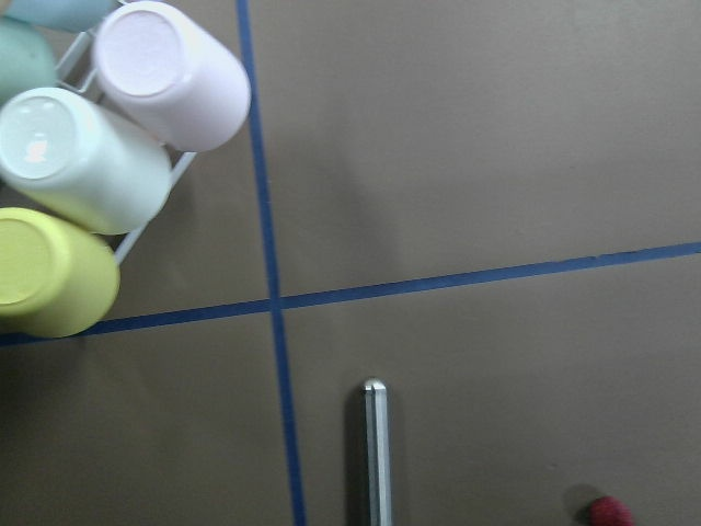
Q1. How far is pixel x=482, y=210 from me, looking through this camera? Round it. Write numbers in words.
A1. forty-two centimetres

Q2. Of pixel x=173, y=58 and pixel x=644, y=249, which one is farther from the camera?
A2. pixel x=644, y=249

Q3. Length of the straight line joining pixel x=482, y=210 and pixel x=541, y=167? Round it. Write numbers in words.
A3. six centimetres

Q4. How far are pixel x=27, y=330 and pixel x=644, y=249 from each other? Round it. Write numbers in words.
A4. forty-five centimetres

Q5. Measure pixel x=62, y=178 to pixel x=508, y=378, straight line. Round it. Write numbers in words.
A5. thirty-four centimetres

Q6. Can you tell if pixel x=508, y=378 is more than 90 centimetres away from the camera? Yes or no?
A6. no

Q7. Give me the depth of pixel x=541, y=167. Round it. Write numbers in words.
A7. forty-three centimetres

Q8. How far does pixel x=62, y=178 lie from the point of view of this shot? Round it. Write numbers in words.
A8. twenty-six centimetres

